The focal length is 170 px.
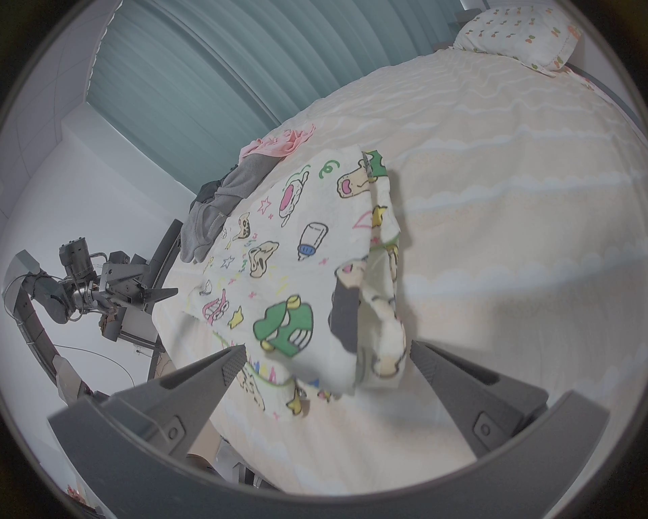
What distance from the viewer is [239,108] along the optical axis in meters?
1.094

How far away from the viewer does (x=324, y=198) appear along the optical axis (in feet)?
0.496

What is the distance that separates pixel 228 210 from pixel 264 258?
0.412 meters

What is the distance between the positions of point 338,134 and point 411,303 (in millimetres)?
354

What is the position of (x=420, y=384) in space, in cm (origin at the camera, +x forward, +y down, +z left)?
(8.0, 7.2, -5.6)

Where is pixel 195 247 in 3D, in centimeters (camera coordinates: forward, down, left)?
(41.9, -3.4, 35.4)

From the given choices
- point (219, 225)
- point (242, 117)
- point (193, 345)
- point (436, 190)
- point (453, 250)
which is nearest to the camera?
point (453, 250)

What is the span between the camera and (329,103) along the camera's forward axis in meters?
0.620

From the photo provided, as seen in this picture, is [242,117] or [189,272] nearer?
[189,272]

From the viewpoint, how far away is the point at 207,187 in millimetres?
638

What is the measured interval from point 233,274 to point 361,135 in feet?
0.979

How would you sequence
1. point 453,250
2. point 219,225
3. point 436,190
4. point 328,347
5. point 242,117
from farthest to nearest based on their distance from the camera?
point 242,117, point 219,225, point 436,190, point 453,250, point 328,347

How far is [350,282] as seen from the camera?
0.092 meters

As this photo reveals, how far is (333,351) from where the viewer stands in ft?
0.270

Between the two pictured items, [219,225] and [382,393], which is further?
[219,225]

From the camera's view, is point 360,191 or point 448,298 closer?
point 448,298

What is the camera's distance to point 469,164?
12.3 centimetres

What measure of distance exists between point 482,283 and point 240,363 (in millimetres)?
153

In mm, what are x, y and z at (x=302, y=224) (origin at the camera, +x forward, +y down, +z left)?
(158, -32, 19)

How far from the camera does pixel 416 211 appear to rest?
13.8 centimetres

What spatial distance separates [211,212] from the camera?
439 millimetres

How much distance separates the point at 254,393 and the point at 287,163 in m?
0.451

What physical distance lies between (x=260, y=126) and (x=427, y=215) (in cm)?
169.4
